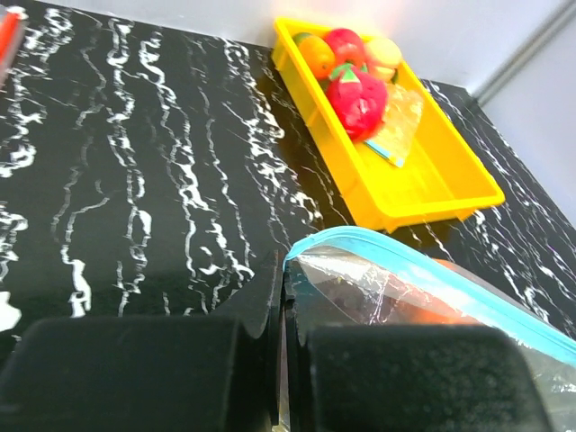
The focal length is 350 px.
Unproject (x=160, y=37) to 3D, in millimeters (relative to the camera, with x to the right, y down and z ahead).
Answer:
(-185, -261, 499)

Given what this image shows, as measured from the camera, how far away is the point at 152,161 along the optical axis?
37.6 cm

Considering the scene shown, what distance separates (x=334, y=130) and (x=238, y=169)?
127 millimetres

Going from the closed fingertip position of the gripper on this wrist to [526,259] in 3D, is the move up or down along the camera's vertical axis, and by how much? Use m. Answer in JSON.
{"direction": "down", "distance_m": 0.044}

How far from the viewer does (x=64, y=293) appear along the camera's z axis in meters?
0.27

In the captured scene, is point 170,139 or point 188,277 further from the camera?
point 170,139

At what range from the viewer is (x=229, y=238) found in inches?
14.21

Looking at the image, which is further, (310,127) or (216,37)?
(216,37)

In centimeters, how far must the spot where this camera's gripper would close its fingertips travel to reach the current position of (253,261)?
21.1

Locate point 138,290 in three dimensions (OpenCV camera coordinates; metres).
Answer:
(-0.129, 0.060, 0.297)

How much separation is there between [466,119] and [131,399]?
850 mm

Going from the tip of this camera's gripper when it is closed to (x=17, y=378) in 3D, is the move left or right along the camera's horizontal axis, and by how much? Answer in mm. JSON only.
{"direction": "left", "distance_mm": 22}

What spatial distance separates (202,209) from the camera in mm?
367

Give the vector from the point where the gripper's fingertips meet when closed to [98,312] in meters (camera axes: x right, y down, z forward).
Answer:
(-0.149, 0.055, 0.127)

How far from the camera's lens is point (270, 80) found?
1.784 feet

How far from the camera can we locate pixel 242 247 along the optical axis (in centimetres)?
36.0

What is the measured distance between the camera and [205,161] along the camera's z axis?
0.40 meters

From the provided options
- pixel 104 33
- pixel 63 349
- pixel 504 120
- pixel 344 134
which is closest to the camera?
pixel 63 349

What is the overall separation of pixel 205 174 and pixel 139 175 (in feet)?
0.23

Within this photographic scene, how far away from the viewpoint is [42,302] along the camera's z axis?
265mm

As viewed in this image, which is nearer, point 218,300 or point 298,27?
point 218,300

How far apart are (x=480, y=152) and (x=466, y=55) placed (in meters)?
0.24

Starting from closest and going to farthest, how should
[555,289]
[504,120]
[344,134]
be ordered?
1. [344,134]
2. [555,289]
3. [504,120]

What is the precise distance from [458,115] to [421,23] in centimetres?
20.6

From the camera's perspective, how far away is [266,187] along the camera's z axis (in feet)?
1.37

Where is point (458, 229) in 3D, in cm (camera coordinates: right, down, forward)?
(25.1, 1.4, 51.8)

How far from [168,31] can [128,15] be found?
0.06 m
